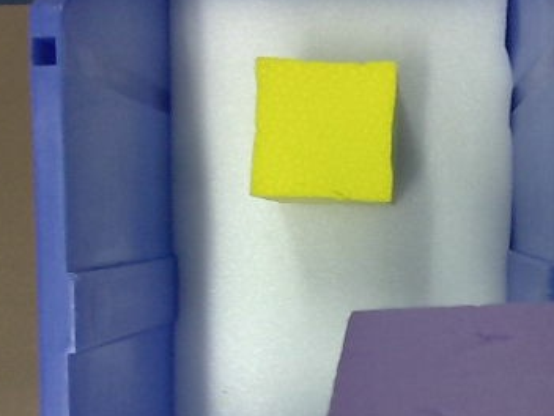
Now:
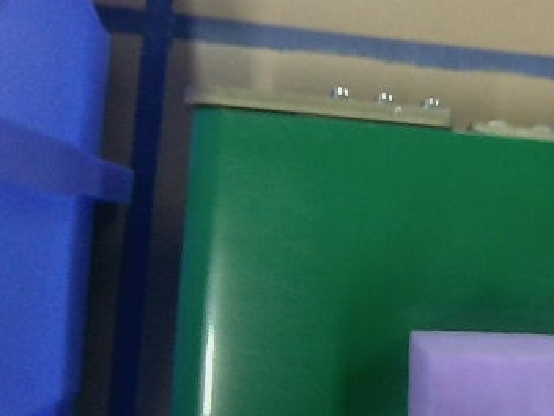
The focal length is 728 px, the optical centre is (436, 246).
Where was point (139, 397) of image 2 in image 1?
hidden
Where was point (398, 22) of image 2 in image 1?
out of view
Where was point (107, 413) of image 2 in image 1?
hidden
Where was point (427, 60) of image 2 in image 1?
out of view
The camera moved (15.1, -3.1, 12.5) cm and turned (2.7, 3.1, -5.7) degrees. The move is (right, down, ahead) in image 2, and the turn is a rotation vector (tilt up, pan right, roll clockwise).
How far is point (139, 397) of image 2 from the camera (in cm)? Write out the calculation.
Match in image 1: hidden, so can't triangulate
Estimated depth ≈ 28.3 cm
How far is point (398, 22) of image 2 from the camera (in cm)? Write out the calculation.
Match in image 1: out of view, so can't triangulate
Estimated depth ≈ 29.1 cm
